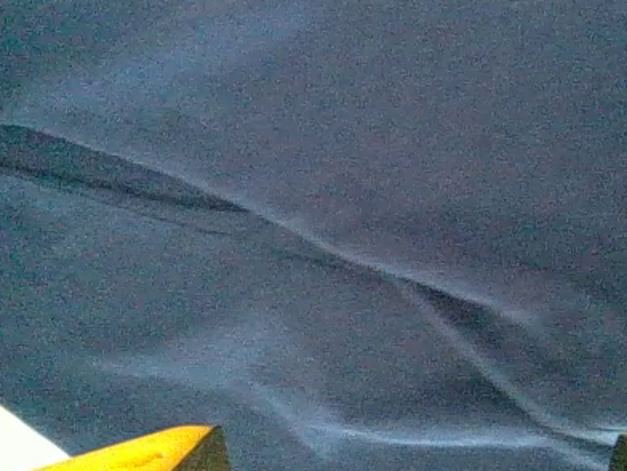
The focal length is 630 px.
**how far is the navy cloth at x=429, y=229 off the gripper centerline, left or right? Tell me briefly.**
Approximately 3 mm to the right.

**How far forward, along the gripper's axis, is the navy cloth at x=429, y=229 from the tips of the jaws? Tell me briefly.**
It's 91 mm.

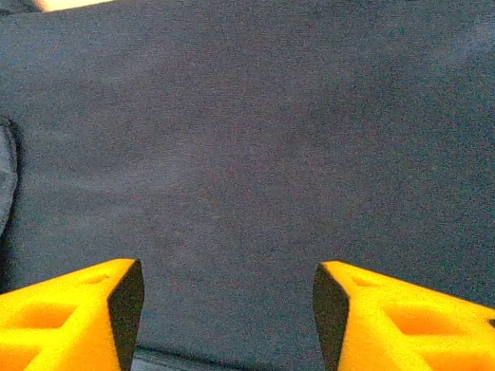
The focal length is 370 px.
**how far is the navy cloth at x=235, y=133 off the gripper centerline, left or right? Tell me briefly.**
Approximately 3 mm to the right.

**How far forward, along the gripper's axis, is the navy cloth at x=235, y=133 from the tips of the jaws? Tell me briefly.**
It's 87 mm.

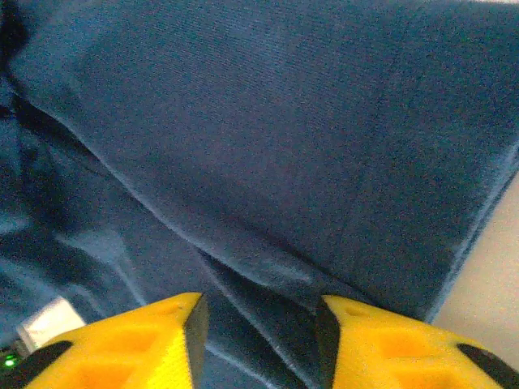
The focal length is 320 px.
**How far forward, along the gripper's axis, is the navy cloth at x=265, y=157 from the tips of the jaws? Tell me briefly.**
It's 24 mm.

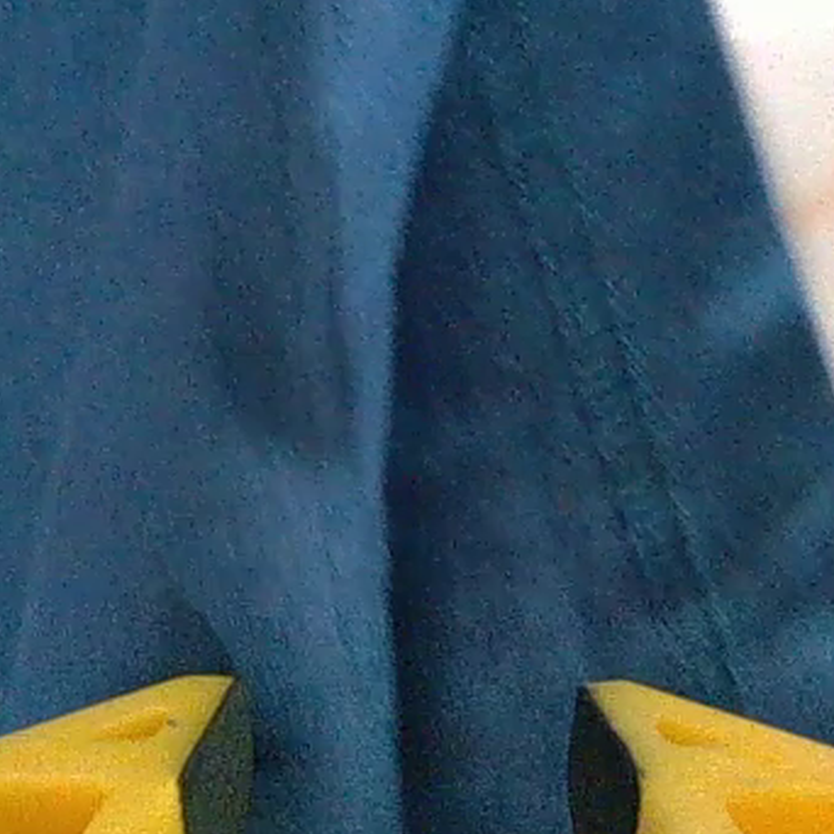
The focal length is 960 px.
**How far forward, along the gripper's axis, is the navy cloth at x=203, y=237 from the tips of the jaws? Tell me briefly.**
It's 35 mm.

